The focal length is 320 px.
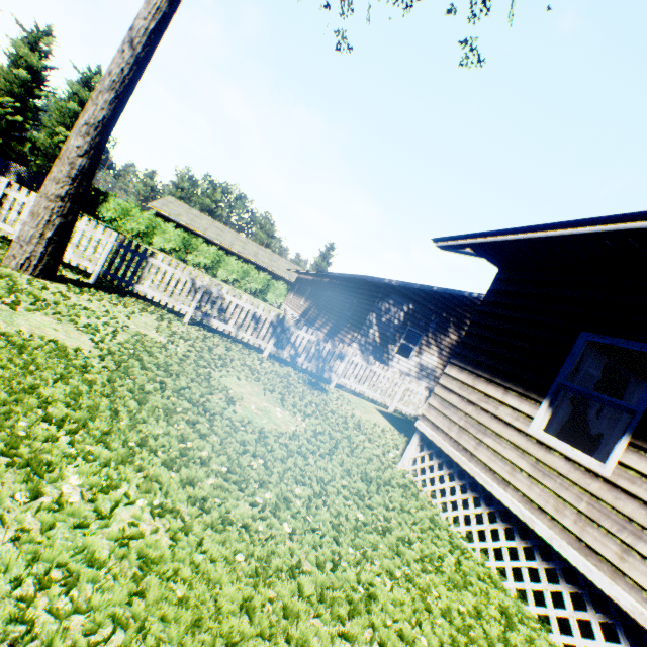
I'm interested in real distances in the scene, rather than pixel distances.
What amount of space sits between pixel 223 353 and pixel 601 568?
7.27 meters

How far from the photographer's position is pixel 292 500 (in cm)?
362

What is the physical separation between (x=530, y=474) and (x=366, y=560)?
2.54 m

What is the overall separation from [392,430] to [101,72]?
3993cm

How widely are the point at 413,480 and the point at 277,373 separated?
14.0 ft

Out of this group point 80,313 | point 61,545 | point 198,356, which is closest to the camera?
point 61,545

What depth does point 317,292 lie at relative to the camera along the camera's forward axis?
2414cm

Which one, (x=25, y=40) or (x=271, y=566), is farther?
(x=25, y=40)

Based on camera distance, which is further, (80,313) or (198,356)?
(198,356)

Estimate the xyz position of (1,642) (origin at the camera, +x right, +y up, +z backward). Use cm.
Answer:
(-151, -150, -152)

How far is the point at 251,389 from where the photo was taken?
6605 millimetres

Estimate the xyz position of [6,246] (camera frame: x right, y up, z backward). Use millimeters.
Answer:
(-7539, 1840, -7695)

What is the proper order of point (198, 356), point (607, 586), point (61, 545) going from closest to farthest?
point (61, 545) < point (607, 586) < point (198, 356)

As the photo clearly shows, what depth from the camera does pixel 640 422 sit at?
11.7ft

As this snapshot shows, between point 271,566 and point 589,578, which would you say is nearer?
point 271,566

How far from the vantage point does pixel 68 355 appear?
414cm

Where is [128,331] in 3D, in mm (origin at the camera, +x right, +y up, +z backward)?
(-3720, -145, -6184)

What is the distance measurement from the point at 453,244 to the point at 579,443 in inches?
234

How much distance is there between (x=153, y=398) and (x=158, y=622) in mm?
2756

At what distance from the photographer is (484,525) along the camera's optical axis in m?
4.62

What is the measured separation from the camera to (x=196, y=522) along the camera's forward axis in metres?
2.64

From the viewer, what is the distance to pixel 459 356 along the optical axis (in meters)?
6.36

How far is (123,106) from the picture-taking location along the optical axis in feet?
21.9
